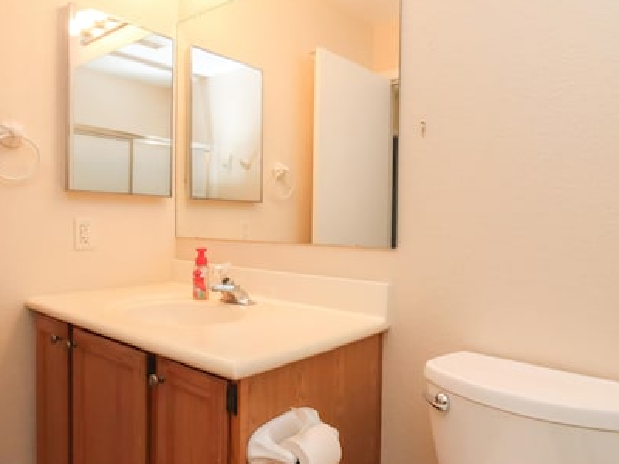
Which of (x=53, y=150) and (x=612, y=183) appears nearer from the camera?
(x=612, y=183)

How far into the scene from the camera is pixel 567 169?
0.92 metres

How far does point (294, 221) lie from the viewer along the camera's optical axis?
1467 mm

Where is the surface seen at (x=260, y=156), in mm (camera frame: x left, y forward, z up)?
(171, 1595, 270)

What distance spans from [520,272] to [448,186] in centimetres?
29

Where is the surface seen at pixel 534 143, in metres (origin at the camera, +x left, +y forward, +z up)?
(-0.52, 0.97, 0.20)

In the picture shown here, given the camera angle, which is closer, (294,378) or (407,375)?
(294,378)

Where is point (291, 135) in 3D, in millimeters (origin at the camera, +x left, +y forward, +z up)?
(54, 1478, 324)

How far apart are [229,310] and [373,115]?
2.54 feet

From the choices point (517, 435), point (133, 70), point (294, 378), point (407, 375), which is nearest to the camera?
point (517, 435)

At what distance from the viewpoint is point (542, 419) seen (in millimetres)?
744

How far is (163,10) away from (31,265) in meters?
1.13

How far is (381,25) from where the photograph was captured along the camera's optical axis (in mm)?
1236

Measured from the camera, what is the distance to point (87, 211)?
1.65 metres

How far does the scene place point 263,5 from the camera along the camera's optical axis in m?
1.58

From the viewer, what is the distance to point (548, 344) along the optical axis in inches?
37.2

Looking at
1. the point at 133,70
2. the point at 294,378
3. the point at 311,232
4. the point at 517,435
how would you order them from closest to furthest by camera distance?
the point at 517,435 → the point at 294,378 → the point at 311,232 → the point at 133,70

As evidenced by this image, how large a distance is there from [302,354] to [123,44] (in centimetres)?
139

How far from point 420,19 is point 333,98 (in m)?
0.33

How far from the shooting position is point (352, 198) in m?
1.32

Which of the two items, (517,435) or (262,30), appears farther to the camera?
(262,30)

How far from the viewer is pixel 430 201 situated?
1.14 meters

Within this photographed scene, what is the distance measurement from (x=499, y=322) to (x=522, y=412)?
0.29 meters
